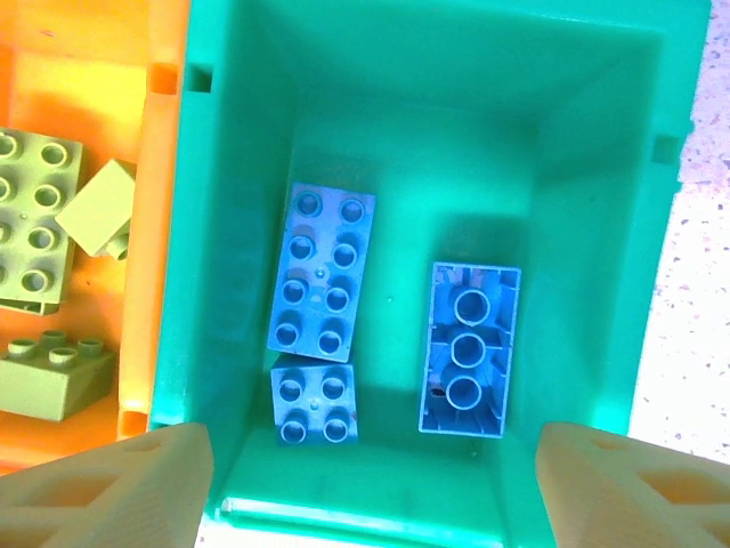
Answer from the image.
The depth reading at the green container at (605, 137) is 12 cm.
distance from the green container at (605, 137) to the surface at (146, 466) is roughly 13 cm
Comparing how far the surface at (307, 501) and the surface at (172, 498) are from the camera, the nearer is the surface at (172, 498).
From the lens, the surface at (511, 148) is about 18 cm away.
